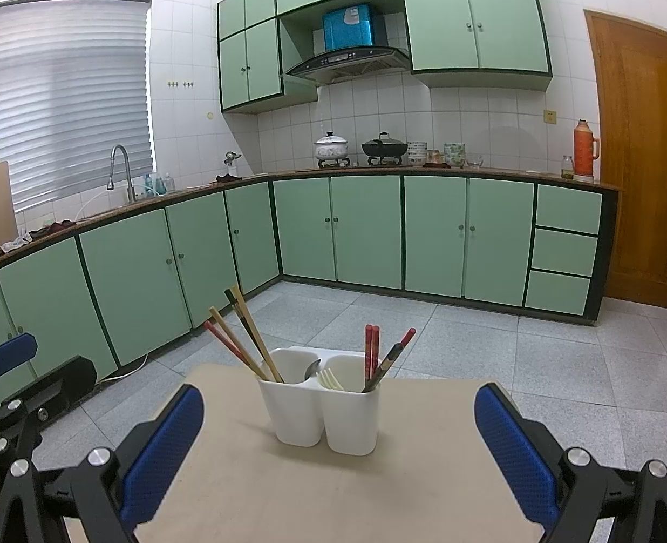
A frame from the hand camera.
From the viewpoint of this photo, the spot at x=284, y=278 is 248.0 centimetres away.
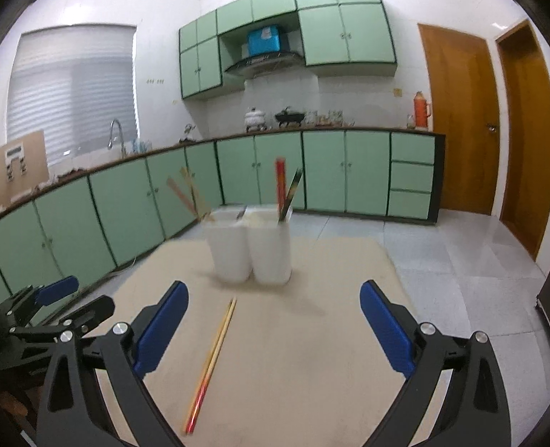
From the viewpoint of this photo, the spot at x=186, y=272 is 43.6 centimetres away.
